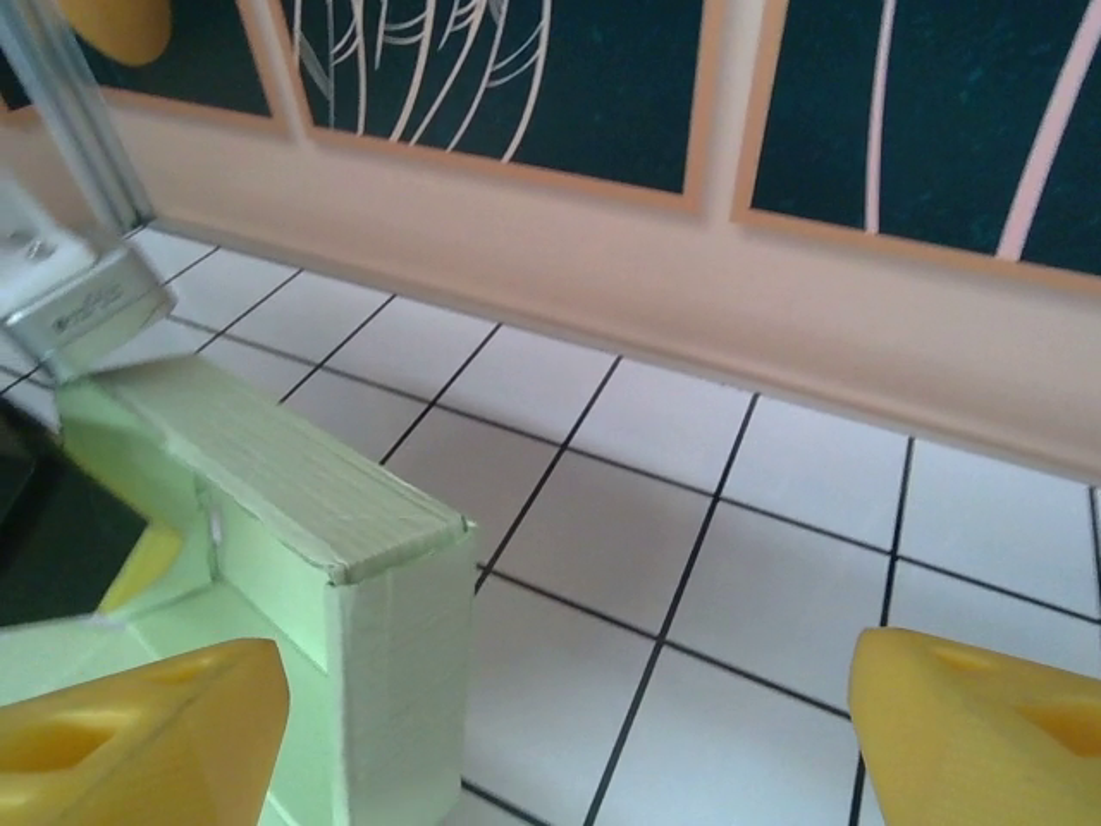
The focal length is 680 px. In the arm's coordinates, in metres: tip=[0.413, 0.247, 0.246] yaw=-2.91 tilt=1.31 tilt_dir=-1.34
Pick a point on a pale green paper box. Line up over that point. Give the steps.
Pale green paper box: at (315, 551)
Spot straight below the gripper: below the image
Offset right in the image ≈ -0.054 m
Offset up in the image ≈ 0.045 m
Image right, in the arm's axes = (cos(yaw), sin(yaw)) = (cos(-2.91), sin(-2.91)) = (-0.973, -0.230)
Image up, in the arm's axes = (-sin(yaw), cos(yaw)) = (0.230, -0.973)
Move = offset right * image right + offset up * image up = -0.054 * (-0.973, -0.230) + 0.045 * (0.230, -0.973) = (0.063, -0.031) m
New position = tip + move = (0.413, 0.247) + (0.063, -0.031) = (0.476, 0.216) m
Length of the move = sqrt(0.063^2 + (-0.031)^2) = 0.070 m
Lined up before moving (within 0.02 m)? 0.070 >= 0.02, so no
